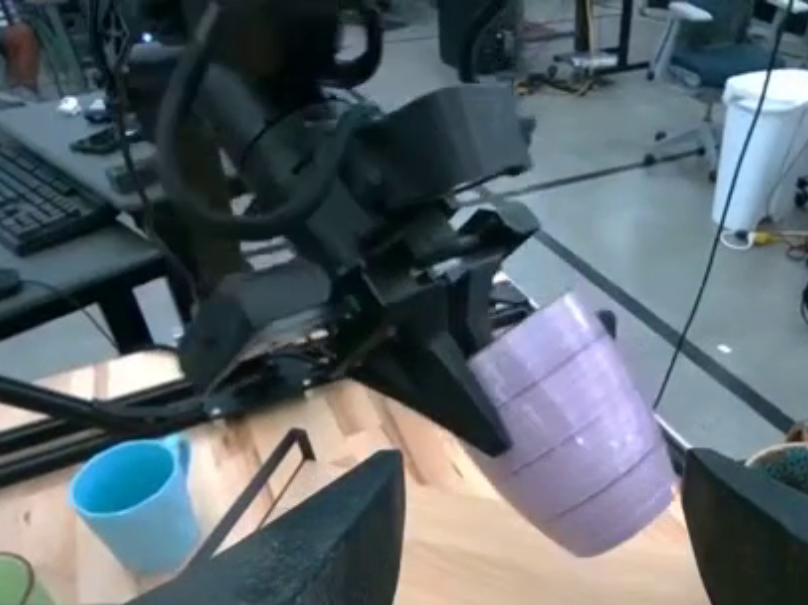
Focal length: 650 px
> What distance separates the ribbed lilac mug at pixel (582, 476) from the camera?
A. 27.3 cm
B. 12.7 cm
A. 27.3 cm
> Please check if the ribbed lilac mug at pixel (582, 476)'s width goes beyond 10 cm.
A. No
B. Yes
A. No
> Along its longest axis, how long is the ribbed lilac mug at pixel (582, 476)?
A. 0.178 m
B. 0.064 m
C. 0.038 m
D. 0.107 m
D. 0.107 m
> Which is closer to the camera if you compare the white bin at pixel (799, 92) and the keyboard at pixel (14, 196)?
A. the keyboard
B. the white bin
A. the keyboard
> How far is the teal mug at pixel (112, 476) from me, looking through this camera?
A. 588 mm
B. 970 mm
A. 588 mm
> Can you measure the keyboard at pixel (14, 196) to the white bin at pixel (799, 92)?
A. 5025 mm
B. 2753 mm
B. 2753 mm
